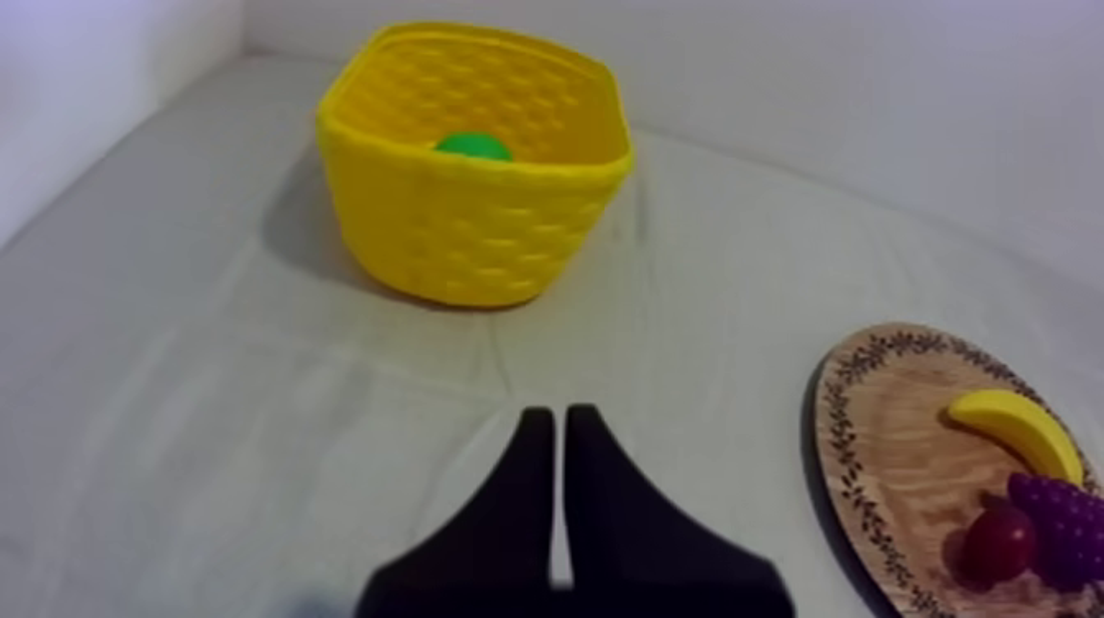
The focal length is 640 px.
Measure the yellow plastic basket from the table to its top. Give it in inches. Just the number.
4.7
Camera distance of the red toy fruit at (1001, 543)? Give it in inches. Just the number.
11.7
